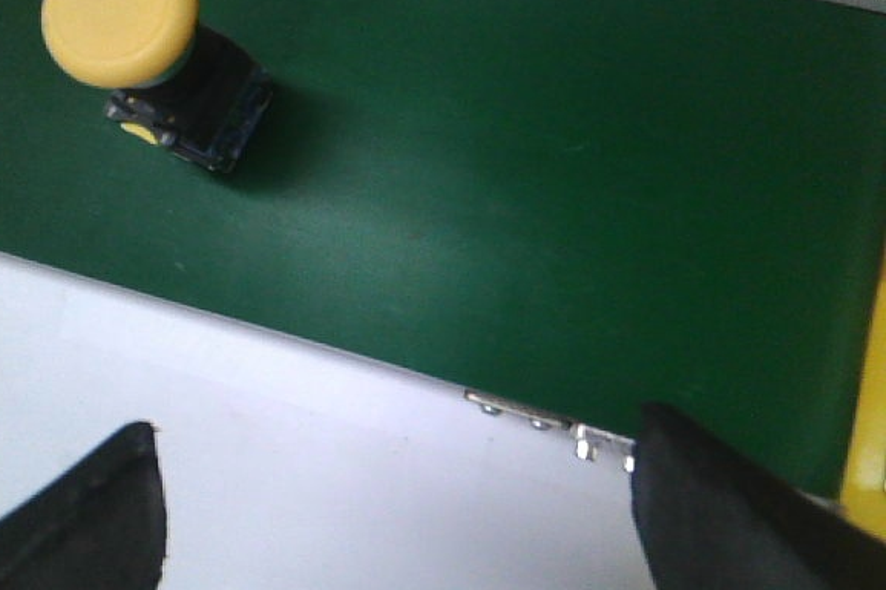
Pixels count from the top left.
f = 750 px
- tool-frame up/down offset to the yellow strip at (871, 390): Down: 45 mm.
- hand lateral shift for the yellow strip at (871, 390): Right: 141 mm.
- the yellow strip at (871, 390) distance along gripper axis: 105 mm.
